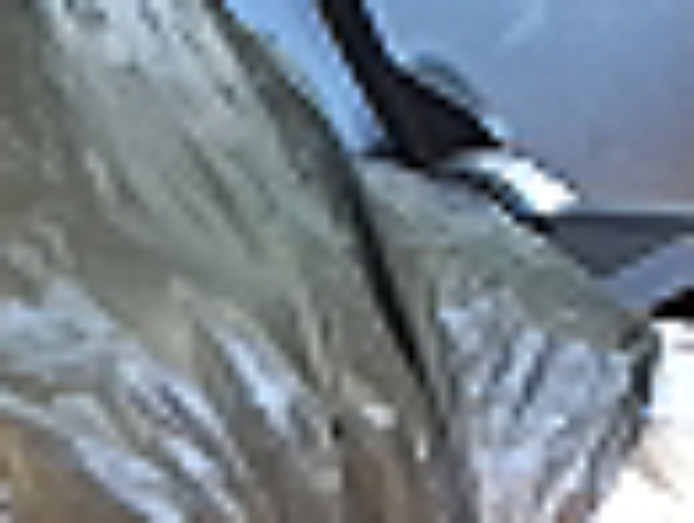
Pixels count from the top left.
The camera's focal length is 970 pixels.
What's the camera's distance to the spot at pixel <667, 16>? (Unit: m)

0.624

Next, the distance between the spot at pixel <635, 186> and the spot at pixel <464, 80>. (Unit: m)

0.129

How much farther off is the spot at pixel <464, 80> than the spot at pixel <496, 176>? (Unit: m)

0.072

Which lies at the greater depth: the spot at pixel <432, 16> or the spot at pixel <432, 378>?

spot at pixel <432, 16>

